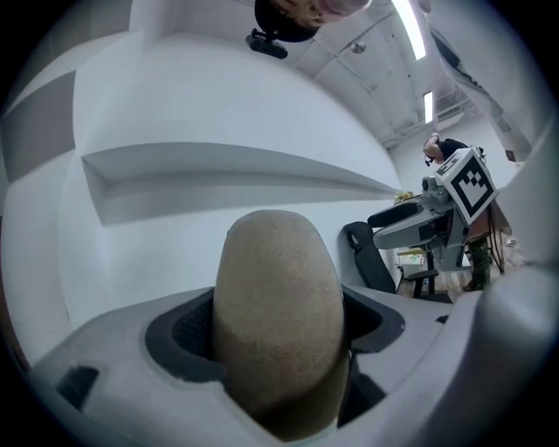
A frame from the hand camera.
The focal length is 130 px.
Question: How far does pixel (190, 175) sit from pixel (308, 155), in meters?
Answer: 0.481 m

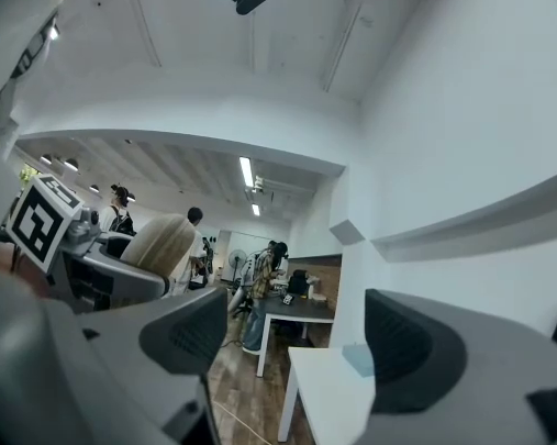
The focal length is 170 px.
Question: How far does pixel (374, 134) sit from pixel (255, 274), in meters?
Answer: 2.036 m

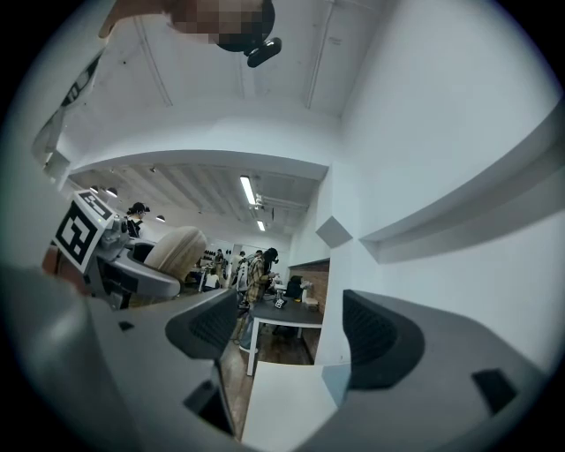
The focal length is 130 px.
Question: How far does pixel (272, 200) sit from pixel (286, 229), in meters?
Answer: 2.375 m

